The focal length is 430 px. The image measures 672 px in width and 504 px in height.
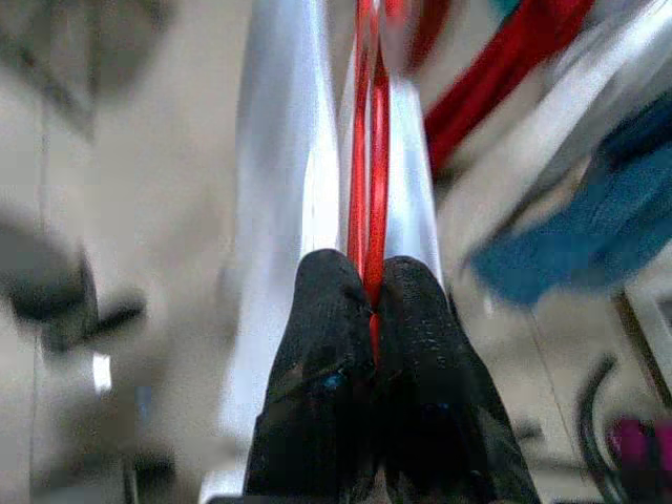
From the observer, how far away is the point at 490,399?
6.2cm

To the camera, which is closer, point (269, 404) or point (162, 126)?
point (269, 404)

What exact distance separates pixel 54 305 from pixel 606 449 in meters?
1.095

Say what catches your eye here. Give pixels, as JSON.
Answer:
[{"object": "red hanger", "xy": [371, 158]}]

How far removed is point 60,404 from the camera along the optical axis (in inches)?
28.59

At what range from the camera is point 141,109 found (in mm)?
945

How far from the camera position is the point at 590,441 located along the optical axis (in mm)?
933

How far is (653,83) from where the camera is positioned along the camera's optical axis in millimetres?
431

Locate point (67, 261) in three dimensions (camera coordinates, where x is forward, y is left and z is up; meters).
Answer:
(0.501, 0.313, -0.021)

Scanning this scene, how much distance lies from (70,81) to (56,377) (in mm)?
634

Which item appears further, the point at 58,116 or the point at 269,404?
the point at 58,116

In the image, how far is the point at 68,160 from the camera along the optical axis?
0.883 metres

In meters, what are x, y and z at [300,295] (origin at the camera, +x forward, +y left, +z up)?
(0.078, 0.006, -0.009)

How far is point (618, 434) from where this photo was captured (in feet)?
3.038

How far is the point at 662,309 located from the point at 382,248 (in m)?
1.216

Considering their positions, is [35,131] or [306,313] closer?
[306,313]

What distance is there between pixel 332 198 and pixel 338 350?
66 millimetres

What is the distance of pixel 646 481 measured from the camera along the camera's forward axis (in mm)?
857
